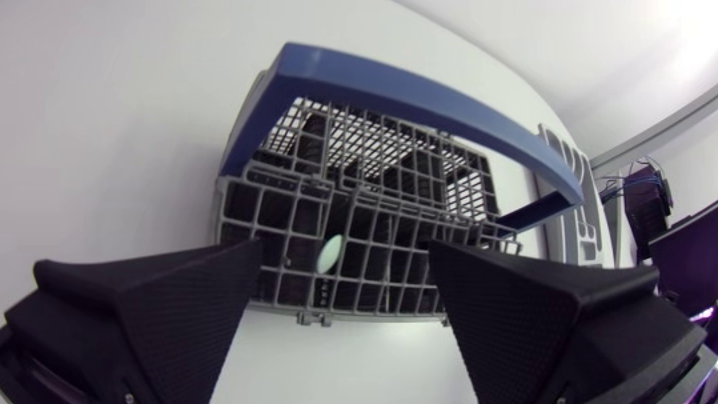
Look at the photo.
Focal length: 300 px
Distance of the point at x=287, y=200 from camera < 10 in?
Yep

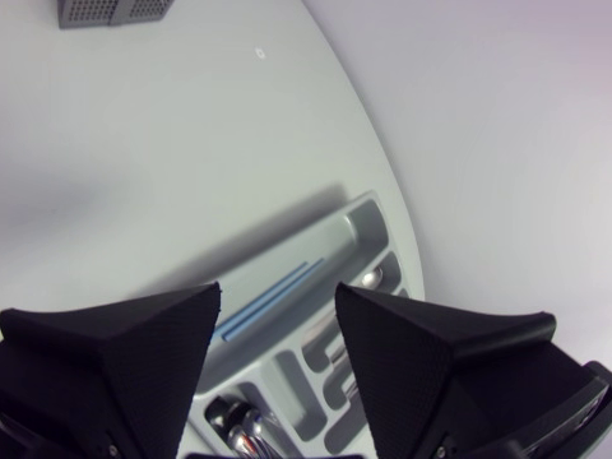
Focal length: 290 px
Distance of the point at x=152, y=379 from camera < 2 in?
Nope

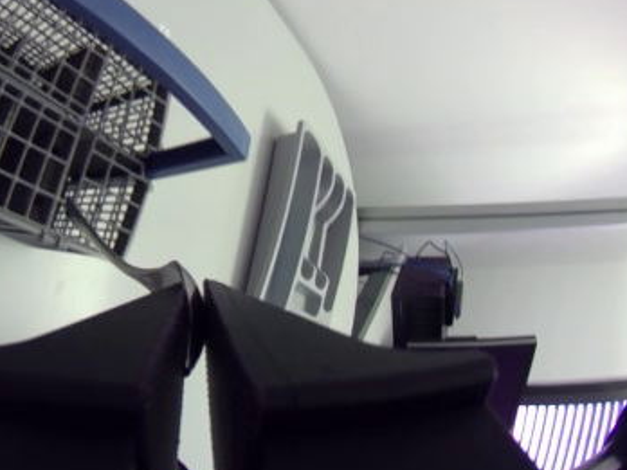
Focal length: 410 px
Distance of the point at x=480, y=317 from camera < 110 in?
Yep

